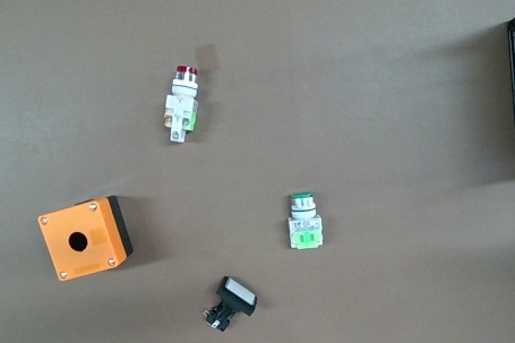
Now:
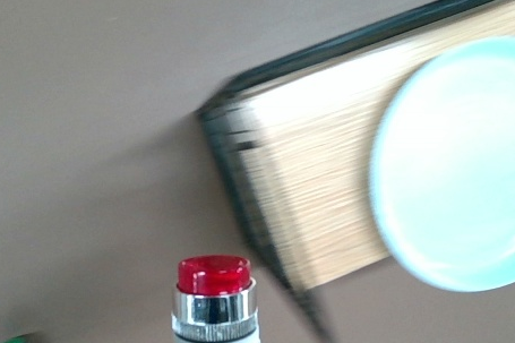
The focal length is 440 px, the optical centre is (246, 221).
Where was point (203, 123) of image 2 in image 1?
[512, 33]
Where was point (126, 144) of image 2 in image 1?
[440, 39]
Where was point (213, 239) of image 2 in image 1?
[491, 142]
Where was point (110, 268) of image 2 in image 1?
[396, 149]
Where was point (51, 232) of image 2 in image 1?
[357, 105]
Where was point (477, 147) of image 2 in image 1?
out of view
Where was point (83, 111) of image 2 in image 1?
[413, 4]
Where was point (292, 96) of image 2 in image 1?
out of view
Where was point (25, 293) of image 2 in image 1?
[320, 155]
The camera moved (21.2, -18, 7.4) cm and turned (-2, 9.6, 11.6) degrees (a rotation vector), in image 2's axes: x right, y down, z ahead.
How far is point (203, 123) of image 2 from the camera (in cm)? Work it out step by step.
Same point in image 1: (512, 33)
Lens distortion: small
Without the rotation = (512, 33) rotated by (2, -9.6, -11.6) degrees = (383, -11)
Shift in x = 383 - 203 = 180 px
Pixels from centre = 383 - 246 = 137 px
Depth = (focal length · move right - pixels from centre · move ahead) / shift = (440 · 21.2 - 137 · 7.4) / 180 = (9328 - 1013.8) / 180 = 8314.2 / 180 = 46.2 cm
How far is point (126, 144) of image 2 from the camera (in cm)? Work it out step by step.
Same point in image 1: (440, 39)
Lens distortion: small
Without the rotation = (440, 39) rotated by (2, -9.6, -11.6) degrees = (320, 3)
Shift in x = 320 - 126 = 194 px
Pixels from centre = 320 - 246 = 74 px
Depth = (focal length · move right - pixels from centre · move ahead) / shift = (440 · 21.2 - 74 · 7.4) / 194 = (9328 - 547.6) / 194 = 8780.4 / 194 = 45.3 cm
